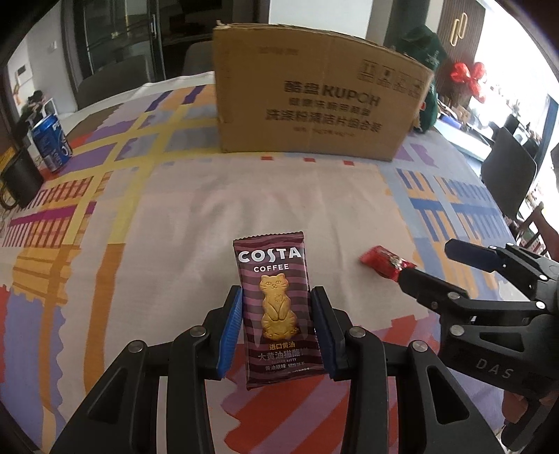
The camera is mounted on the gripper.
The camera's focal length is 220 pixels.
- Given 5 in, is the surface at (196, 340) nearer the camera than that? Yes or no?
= yes
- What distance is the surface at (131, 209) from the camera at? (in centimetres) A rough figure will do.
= 18
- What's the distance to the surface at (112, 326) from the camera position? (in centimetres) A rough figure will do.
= 12
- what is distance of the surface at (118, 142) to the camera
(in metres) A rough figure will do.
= 0.26
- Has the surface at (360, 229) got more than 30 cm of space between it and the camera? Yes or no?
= no
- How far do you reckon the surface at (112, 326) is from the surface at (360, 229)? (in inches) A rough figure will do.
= 9
